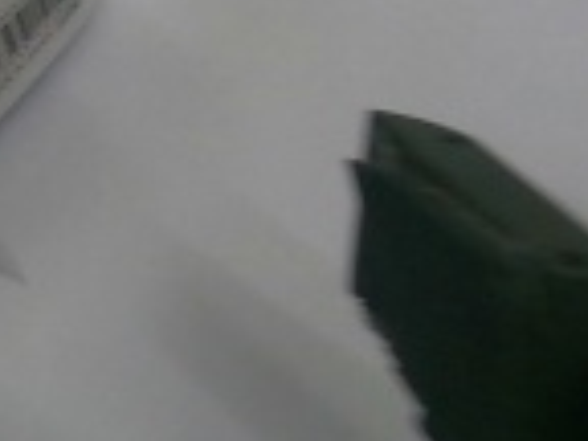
Query: Estimate the extra distance from the camera to the point at x=2, y=406 compared with the point at x=414, y=177.
1: 220 millimetres
2: 129 millimetres
3: 45 millimetres
4: 76 millimetres
Result: 3
Query: How far off is the point at x=104, y=255 from the point at x=2, y=406?
1: 30 millimetres
2: 46 millimetres
Result: 1
Query: Checking: how far is the point at x=153, y=345 from my camera right now?
1: 143 millimetres
2: 83 millimetres
3: 48 millimetres
Result: 1
Query: What's the camera depth reading for the point at x=312, y=234?
1: 286 millimetres
2: 151 millimetres
3: 1027 millimetres
4: 542 millimetres
Result: 2
